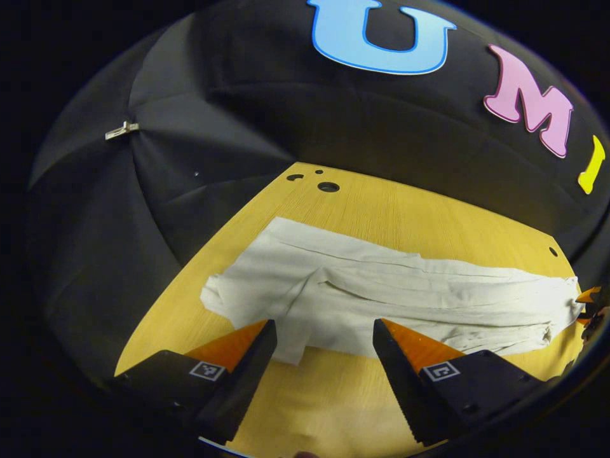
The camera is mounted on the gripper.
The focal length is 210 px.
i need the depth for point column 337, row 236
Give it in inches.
About 12.8in.
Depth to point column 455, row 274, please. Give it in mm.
About 256mm.
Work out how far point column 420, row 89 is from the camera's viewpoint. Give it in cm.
About 27.3cm.
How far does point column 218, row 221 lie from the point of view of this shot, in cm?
About 57.5cm.
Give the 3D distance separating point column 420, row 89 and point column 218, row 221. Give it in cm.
About 65.2cm.
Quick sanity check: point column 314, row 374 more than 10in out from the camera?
No.
